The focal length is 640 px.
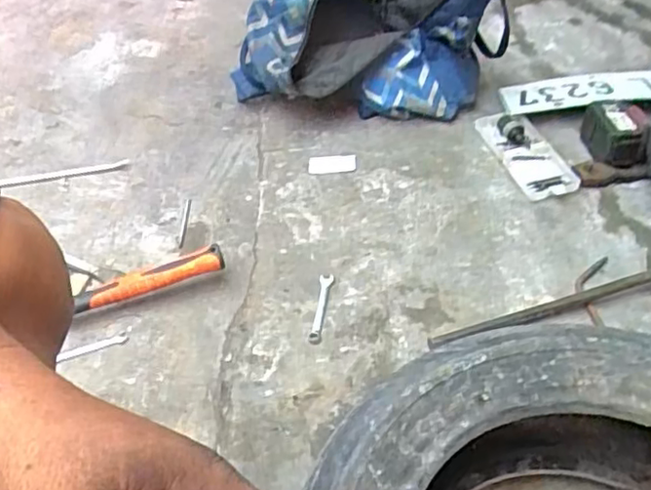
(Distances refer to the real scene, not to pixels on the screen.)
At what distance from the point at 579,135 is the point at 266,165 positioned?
598mm

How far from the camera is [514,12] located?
5.640 ft

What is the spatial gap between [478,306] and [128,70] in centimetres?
99.9

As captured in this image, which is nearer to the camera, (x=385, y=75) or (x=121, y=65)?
(x=385, y=75)

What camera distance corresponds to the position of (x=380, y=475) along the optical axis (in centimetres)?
56.3

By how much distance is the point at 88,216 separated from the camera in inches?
42.66

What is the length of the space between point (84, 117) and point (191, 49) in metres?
0.35

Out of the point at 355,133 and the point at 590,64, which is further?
the point at 590,64

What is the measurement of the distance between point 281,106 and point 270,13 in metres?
0.21

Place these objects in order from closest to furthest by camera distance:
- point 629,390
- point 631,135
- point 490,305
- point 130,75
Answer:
point 629,390 → point 490,305 → point 631,135 → point 130,75

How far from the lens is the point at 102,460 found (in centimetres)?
21.6

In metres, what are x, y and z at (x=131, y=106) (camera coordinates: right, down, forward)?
(-0.421, -0.298, 1.369)

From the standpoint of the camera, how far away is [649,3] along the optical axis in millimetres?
1734

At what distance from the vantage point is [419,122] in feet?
4.23

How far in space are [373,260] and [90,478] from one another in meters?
0.81

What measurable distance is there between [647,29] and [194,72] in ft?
3.57

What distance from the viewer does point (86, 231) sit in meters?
1.06

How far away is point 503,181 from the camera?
3.733 feet

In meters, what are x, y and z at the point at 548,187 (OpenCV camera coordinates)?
(0.376, -0.096, 1.103)

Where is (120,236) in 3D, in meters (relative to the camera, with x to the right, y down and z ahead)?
(-0.342, -0.014, 1.055)

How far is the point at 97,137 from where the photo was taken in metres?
1.27

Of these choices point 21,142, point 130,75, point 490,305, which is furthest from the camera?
point 130,75
